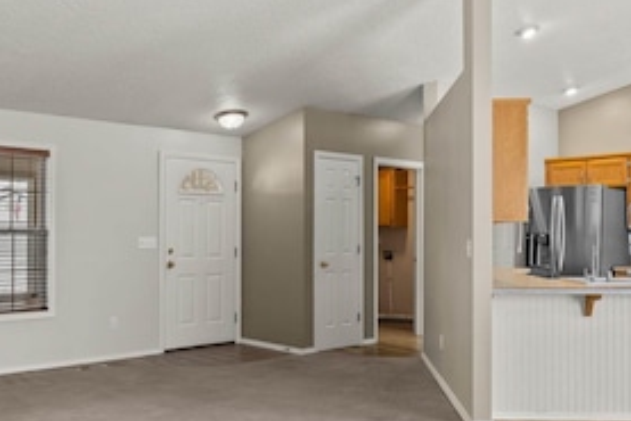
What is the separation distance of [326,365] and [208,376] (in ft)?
3.57

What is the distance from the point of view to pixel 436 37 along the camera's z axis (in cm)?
563

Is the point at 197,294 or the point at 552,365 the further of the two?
the point at 197,294

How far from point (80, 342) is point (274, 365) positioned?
5.79ft

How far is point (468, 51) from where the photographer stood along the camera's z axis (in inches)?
174

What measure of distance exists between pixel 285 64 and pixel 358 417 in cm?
282

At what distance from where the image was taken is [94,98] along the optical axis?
19.5ft

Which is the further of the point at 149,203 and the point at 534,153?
the point at 534,153

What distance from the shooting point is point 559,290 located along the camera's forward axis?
14.2 ft

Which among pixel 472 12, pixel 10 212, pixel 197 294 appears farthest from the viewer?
pixel 197 294

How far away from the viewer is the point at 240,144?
7.71 metres

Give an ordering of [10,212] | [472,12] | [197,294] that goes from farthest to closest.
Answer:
[197,294], [10,212], [472,12]

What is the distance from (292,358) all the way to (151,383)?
151 centimetres

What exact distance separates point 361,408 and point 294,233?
2520mm

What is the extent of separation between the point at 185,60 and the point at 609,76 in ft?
14.5

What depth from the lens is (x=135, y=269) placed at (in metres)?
6.80

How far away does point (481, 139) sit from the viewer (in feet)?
14.3

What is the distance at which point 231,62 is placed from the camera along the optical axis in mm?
5542

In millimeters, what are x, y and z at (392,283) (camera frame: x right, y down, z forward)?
(1033, 986, 9559)

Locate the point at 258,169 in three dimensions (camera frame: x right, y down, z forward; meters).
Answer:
(-0.60, -0.42, 7.47)

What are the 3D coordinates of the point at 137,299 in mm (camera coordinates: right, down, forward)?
(-1703, 856, 6796)

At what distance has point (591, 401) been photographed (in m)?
4.45
